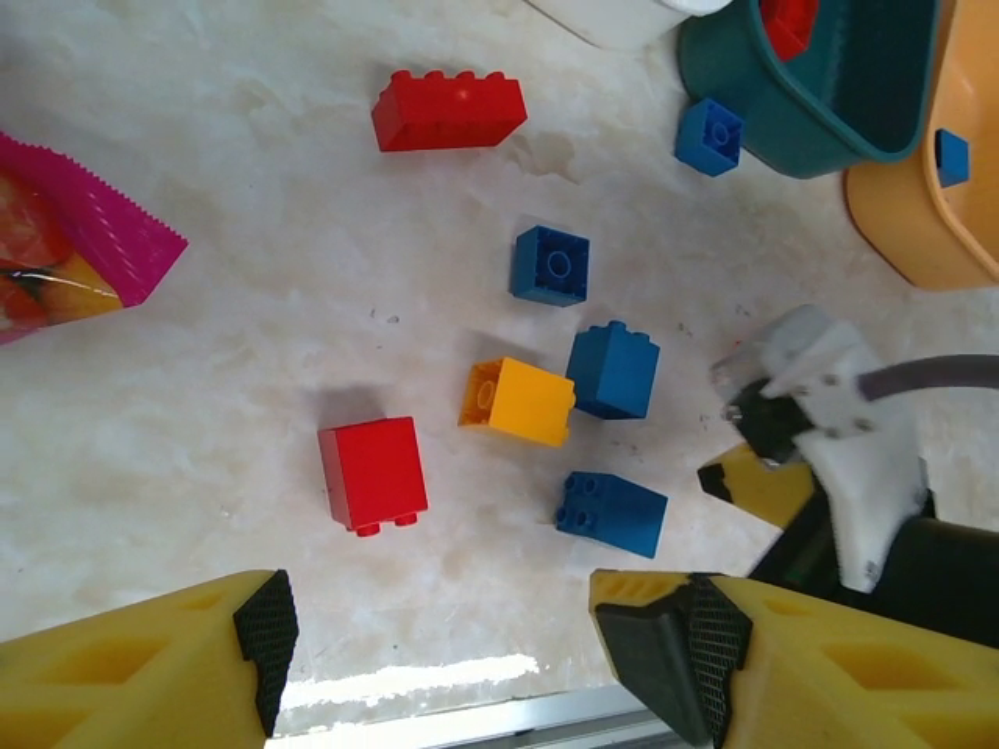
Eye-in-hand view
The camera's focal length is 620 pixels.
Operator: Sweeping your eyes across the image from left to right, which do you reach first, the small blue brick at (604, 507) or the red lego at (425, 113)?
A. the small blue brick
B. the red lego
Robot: B. the red lego
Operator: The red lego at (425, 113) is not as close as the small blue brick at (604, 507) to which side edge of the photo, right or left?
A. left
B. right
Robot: B. right
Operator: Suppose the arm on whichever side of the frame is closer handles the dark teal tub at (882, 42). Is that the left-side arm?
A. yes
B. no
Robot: B. no
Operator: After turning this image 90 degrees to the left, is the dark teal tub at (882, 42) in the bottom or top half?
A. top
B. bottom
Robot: A. top
